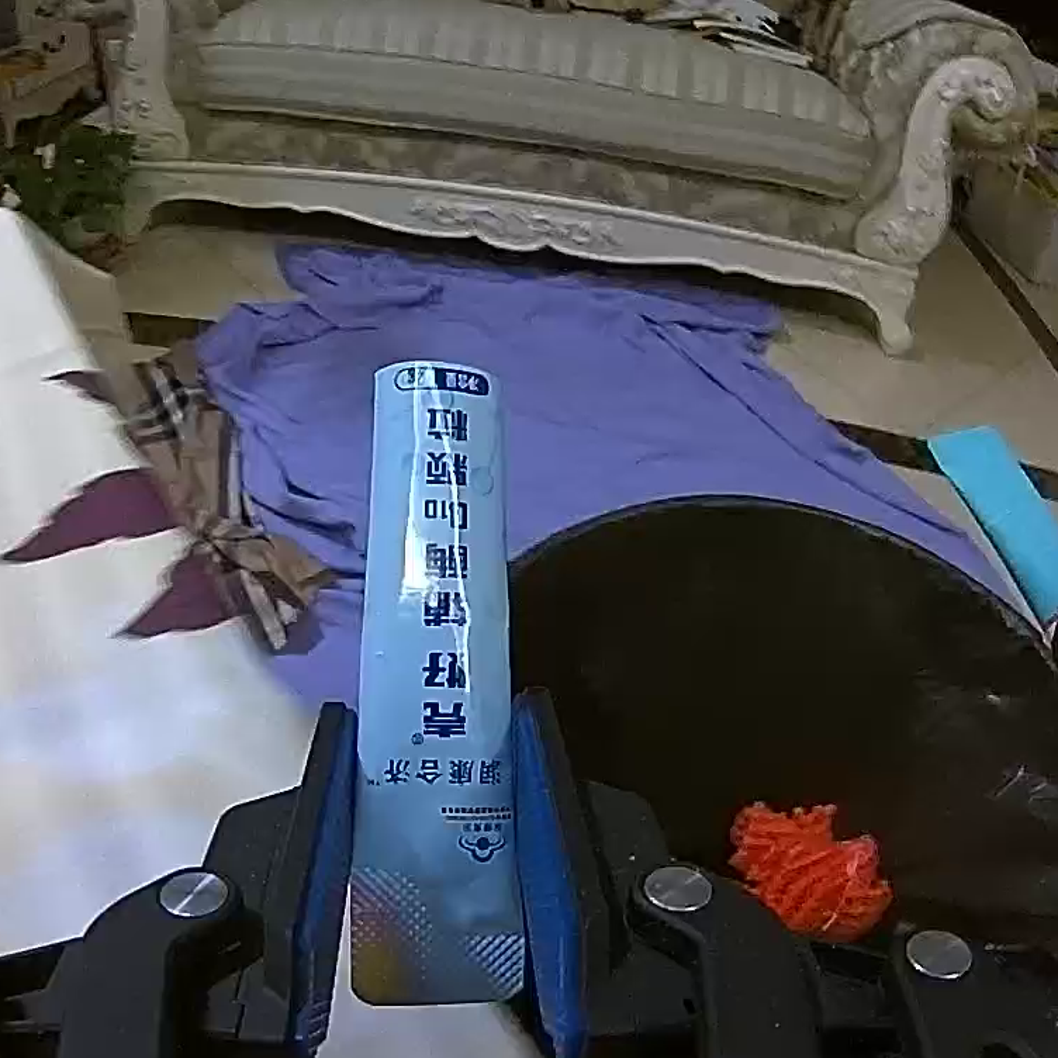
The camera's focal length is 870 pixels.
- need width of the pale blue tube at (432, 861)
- A grasp on the pale blue tube at (432, 861) requires a jaw opening of about 0.020 m.
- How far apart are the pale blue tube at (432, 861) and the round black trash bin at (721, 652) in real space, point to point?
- The pale blue tube at (432, 861) and the round black trash bin at (721, 652) are 0.276 m apart.
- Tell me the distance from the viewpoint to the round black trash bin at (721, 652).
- The picture puts the round black trash bin at (721, 652) at a depth of 0.351 m.
